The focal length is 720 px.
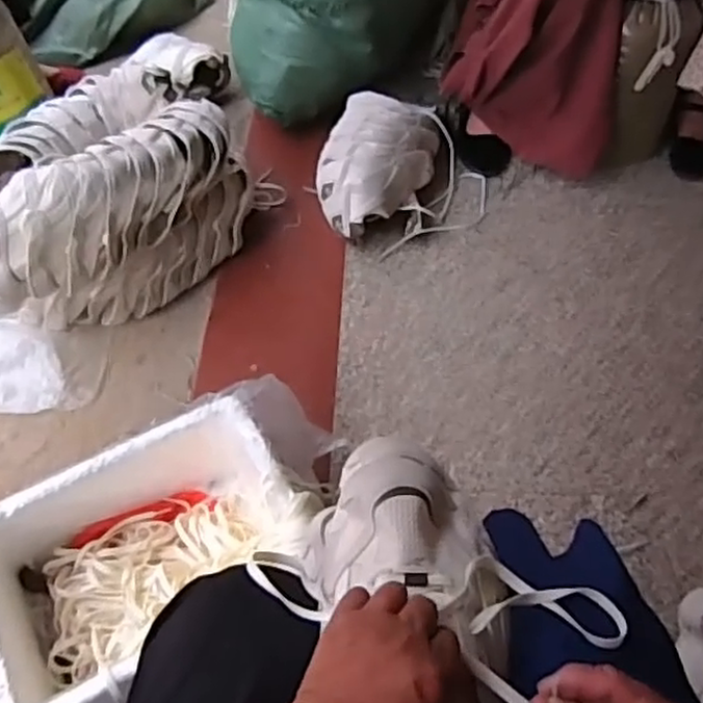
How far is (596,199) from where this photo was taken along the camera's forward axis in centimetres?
131.0

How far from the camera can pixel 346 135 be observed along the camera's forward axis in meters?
1.268

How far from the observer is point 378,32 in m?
1.420

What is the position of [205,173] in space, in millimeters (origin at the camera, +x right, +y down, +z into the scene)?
(-229, -283, 1142)

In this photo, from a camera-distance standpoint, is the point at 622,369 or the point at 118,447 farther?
the point at 622,369

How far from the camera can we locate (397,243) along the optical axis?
124.3cm

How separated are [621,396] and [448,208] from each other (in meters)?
0.468

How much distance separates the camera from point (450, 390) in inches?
42.55

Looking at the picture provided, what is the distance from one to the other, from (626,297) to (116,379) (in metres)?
0.833

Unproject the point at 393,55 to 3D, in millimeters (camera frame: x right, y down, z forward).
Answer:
(89, -616, 1465)

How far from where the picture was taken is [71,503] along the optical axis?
2.887 feet

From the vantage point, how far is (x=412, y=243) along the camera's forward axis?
1.248 meters

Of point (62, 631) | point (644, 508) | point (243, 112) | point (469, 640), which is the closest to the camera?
point (469, 640)

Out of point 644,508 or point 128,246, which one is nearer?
point 644,508

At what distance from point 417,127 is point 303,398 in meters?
0.555

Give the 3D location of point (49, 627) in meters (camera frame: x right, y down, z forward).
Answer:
(-0.350, 0.321, 0.878)

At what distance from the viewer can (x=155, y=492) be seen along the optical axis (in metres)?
0.935

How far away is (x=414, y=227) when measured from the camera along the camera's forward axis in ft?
4.086

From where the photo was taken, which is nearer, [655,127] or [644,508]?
[644,508]

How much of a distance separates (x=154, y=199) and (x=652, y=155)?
0.918 metres

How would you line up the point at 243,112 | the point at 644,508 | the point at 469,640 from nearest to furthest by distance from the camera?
the point at 469,640 < the point at 644,508 < the point at 243,112

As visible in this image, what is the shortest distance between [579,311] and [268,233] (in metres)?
0.553

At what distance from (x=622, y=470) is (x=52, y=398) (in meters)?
0.856
